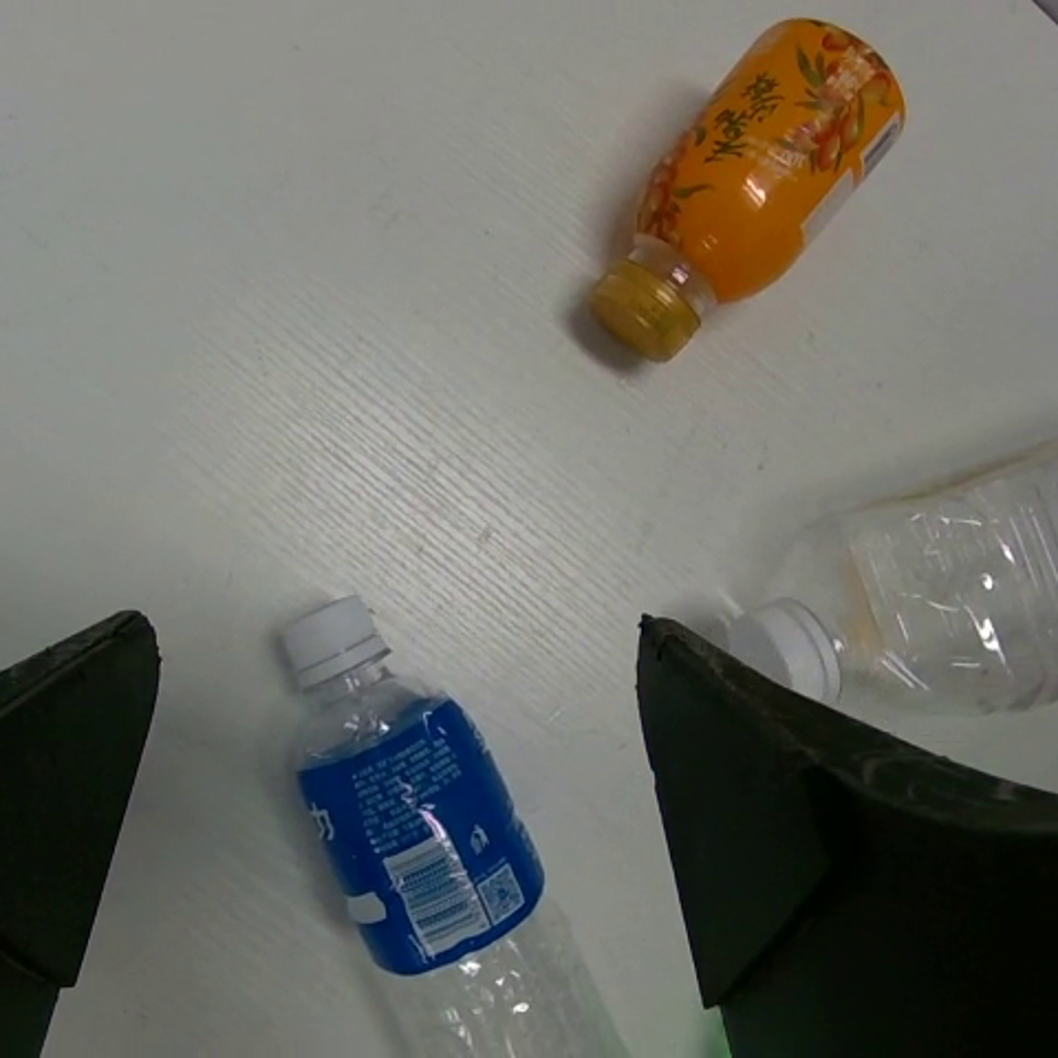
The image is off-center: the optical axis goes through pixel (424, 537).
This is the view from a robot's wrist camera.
**Question:** in camera coordinates (x right, y down, z forward), what is the position of the small bottle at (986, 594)? use cm.
**Answer:** (18.8, 1.9, 28.6)

